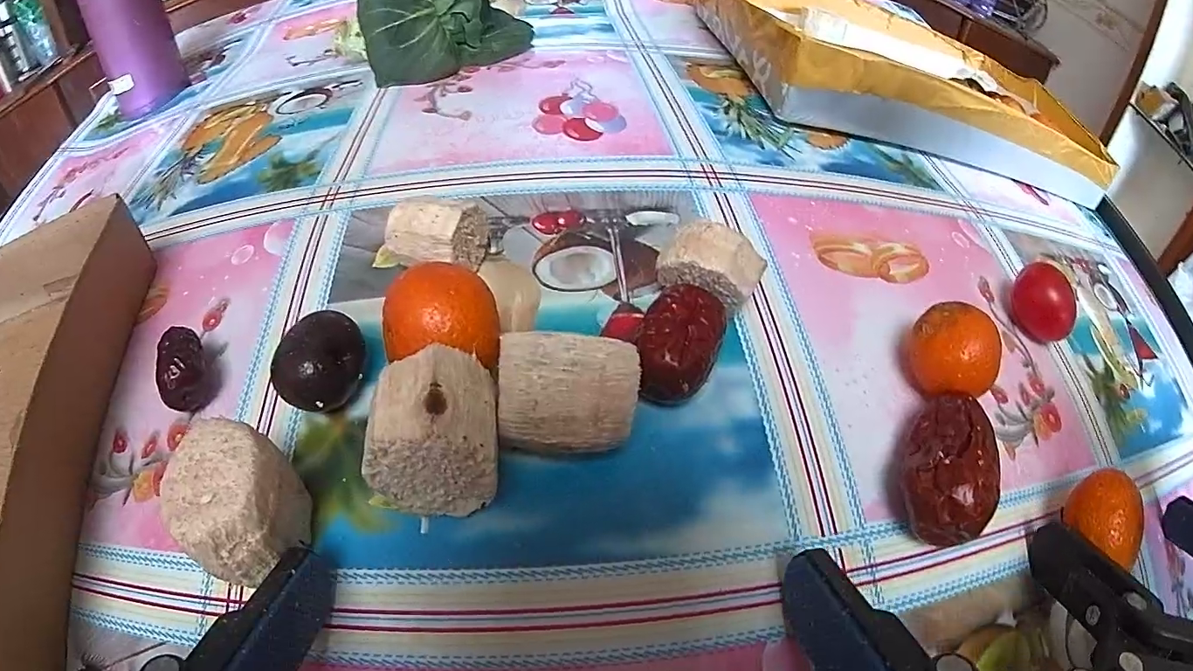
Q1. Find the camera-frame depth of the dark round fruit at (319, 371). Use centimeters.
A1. Estimated at 12.4 centimeters.

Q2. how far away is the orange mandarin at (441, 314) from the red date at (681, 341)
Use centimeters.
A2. Best guess: 5.6 centimeters.

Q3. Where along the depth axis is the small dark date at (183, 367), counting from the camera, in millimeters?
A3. The small dark date at (183, 367) sits about 126 millimeters away.

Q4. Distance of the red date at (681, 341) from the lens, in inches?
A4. 5.0 inches.

